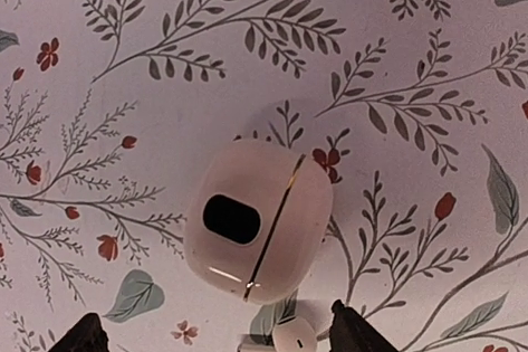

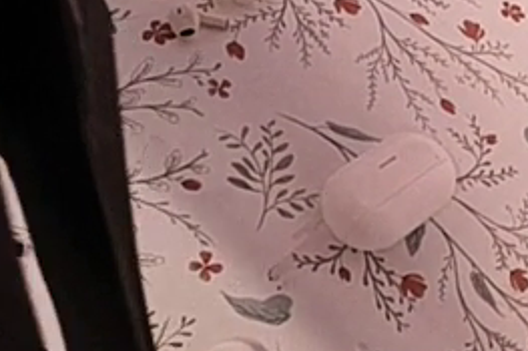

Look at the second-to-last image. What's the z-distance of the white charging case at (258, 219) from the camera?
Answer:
11.4cm
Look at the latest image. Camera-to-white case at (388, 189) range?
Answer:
27.4cm
